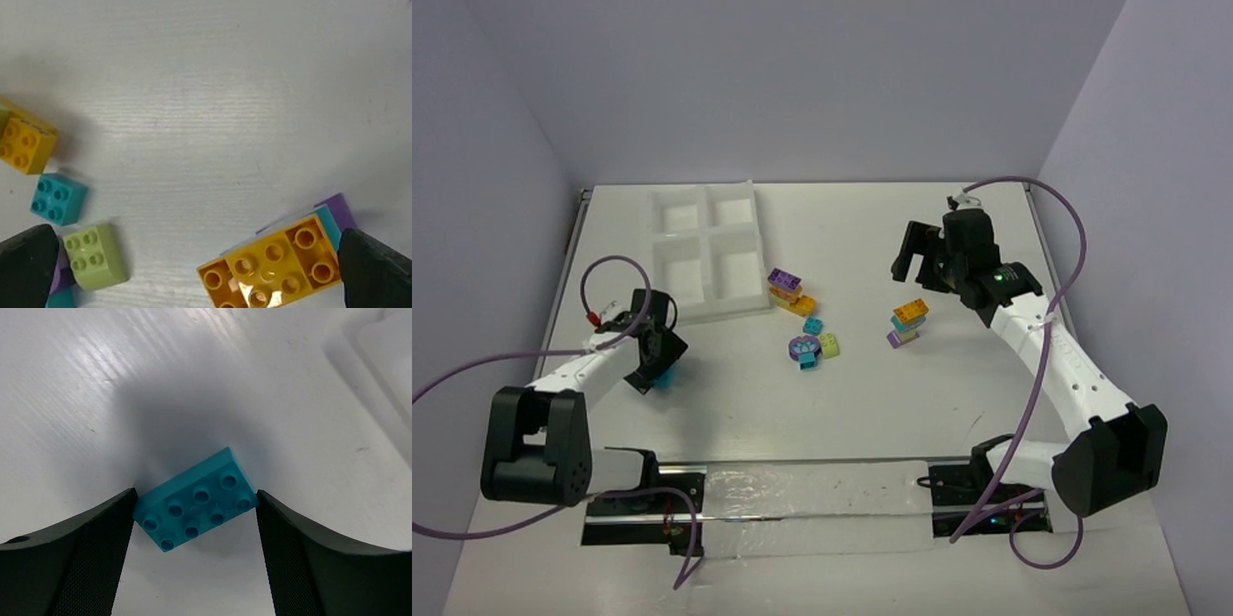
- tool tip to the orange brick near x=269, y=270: 8.3 centimetres
